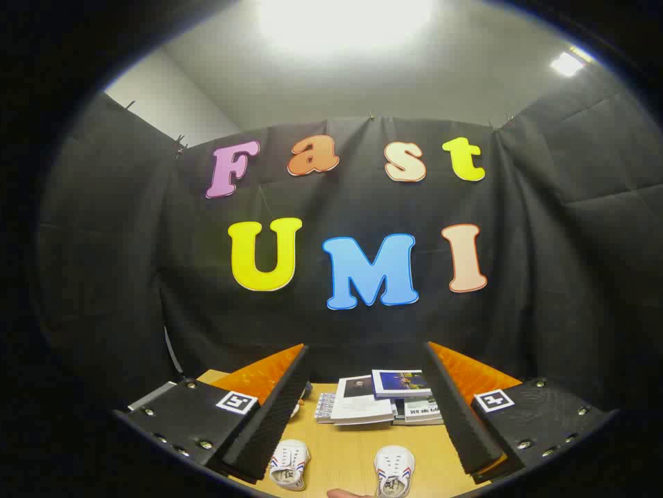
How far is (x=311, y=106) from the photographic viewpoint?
214.1 cm

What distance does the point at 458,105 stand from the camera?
1.733m

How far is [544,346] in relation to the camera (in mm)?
506

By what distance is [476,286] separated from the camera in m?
0.764

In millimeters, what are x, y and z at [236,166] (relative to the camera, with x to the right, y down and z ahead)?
(-518, -497, 1059)

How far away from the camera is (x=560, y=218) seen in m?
0.535

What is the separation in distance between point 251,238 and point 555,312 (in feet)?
4.268

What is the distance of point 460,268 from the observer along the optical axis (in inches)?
31.03

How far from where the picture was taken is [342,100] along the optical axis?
205.0 cm

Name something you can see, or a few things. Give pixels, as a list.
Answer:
- light wooden tabletop (347, 449)

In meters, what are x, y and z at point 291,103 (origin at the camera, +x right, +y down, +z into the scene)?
(-0.567, -1.998, 2.172)

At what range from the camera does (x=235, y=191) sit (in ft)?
3.356

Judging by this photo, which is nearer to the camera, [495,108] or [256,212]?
[256,212]

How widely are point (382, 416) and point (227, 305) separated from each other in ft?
2.628

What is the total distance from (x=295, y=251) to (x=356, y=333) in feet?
1.448

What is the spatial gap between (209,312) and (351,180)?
947mm

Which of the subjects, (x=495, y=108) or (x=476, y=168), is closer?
(x=476, y=168)

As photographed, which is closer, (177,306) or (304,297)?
(304,297)
